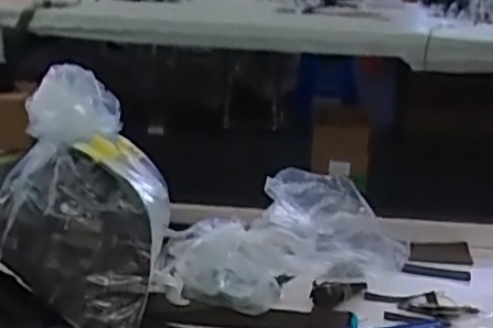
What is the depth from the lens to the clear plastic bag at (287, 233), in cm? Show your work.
Opposite edges: (157, 281), (374, 214)
Physical span across the line of sight ~ 19.9 cm
Span in pixels = sqrt((374 - 157)**2 + (281 - 214)**2) = 227 px
Focal length ~ 690 px
Distance = focal length * physical span / span in pixels = 690 * 19.9 / 227 = 60.5 cm
